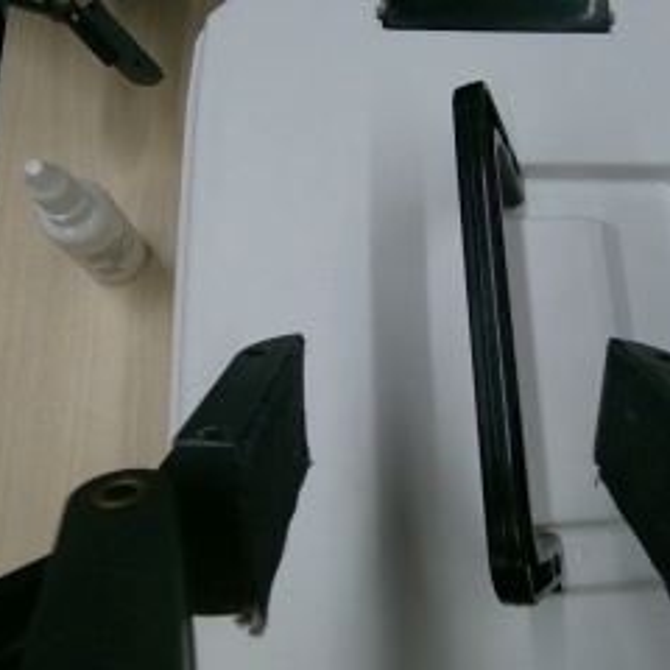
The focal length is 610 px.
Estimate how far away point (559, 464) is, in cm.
14.8
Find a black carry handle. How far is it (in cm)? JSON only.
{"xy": [487, 202], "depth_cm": 13.2}
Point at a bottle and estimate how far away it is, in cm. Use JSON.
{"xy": [87, 227], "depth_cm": 24.9}
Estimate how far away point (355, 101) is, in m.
0.17
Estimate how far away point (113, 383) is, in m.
0.29
